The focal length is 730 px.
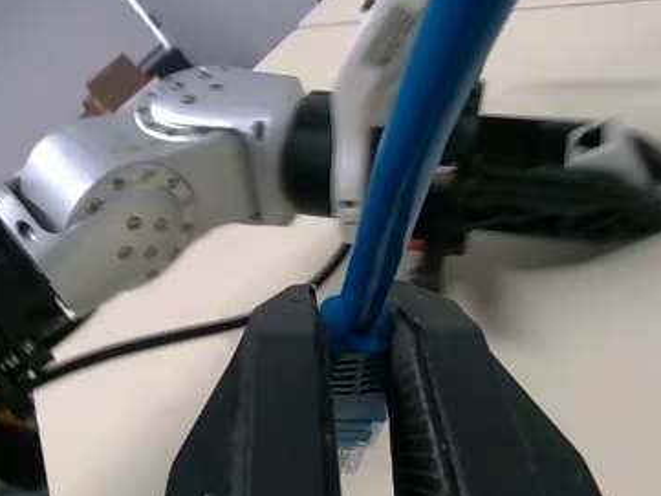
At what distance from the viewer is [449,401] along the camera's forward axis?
7.0cm

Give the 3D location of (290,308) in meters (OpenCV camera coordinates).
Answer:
(-0.005, 0.007, 0.082)

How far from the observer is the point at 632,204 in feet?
0.819

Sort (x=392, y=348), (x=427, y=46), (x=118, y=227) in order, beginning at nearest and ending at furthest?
(x=427, y=46), (x=392, y=348), (x=118, y=227)

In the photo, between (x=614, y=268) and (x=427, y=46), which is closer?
(x=427, y=46)

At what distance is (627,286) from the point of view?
0.805 ft

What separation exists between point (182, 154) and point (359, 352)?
17.8cm

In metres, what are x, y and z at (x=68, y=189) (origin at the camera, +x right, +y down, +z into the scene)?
(-0.089, -0.020, 0.239)

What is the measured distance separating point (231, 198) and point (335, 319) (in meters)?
0.192

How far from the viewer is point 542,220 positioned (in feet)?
0.852

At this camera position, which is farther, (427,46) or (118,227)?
(118,227)

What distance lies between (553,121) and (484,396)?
21.4 centimetres

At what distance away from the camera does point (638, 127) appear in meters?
0.298

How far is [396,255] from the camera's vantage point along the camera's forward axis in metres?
0.078

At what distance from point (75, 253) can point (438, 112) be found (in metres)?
0.205

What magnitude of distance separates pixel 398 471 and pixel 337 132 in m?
0.181

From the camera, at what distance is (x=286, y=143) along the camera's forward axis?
0.266 m

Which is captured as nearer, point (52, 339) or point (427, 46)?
point (427, 46)

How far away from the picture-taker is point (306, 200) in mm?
280

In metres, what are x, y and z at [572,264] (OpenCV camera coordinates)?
(0.086, 0.006, 0.265)

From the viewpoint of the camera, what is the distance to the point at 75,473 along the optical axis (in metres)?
0.352

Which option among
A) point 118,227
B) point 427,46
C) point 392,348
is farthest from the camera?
point 118,227

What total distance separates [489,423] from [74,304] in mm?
211
